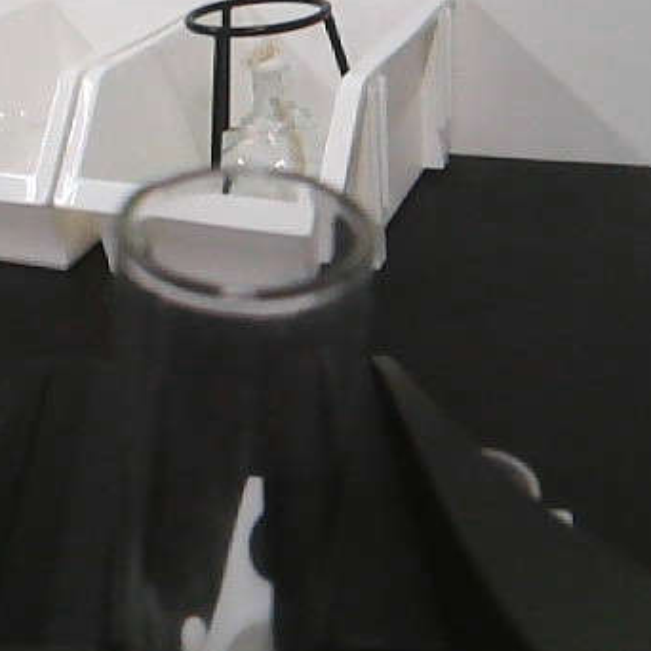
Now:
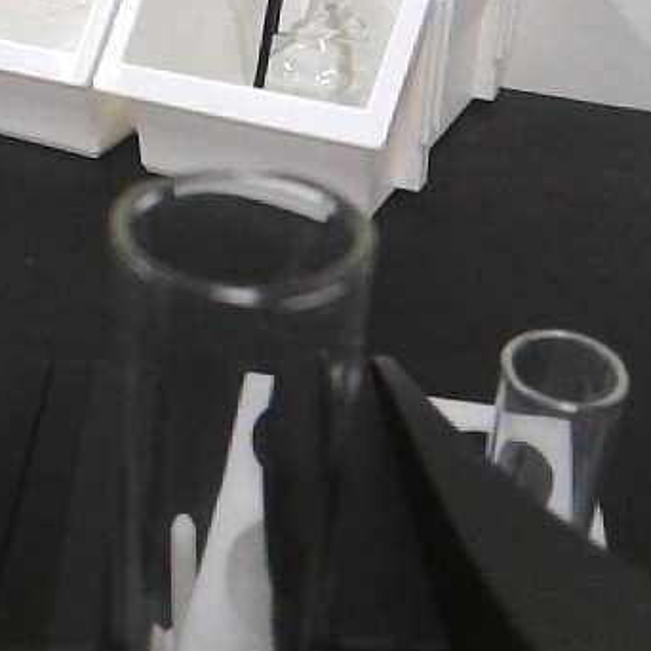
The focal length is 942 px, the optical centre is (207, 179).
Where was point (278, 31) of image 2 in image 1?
[229, 128]
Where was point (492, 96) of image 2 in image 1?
[442, 164]
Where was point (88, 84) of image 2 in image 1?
[49, 202]
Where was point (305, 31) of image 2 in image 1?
[254, 126]
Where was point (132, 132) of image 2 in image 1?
[97, 241]
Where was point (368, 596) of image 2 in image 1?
on the gripper
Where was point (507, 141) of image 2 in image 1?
[460, 209]
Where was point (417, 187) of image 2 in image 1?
[378, 265]
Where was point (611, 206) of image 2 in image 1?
[565, 263]
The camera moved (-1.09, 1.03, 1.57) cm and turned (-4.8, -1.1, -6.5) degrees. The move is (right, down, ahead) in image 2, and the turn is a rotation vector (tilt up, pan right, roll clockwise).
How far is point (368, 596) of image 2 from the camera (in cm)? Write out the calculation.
Match in image 1: it moves with the camera, so can't triangulate
Depth ≈ 8.0 cm
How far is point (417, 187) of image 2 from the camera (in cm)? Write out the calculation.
Match in image 1: (378, 265)
Lens distortion: small
Corrected for the turn = (378, 265) rotated by (4.8, 1.1, 6.5) degrees = (389, 206)
Disparity in x = 389 - 417 = -28 px
Pixels from centre = 389 - 207 = 182 px
Depth = (focal length · move right - pixels from centre · move ahead) / disparity = (942 · (-1.09) - 182 · 1.57) / (-28) = (-1026.78 - 285.74) / (-28) = -1312.52 / (-28) = 46.9 cm
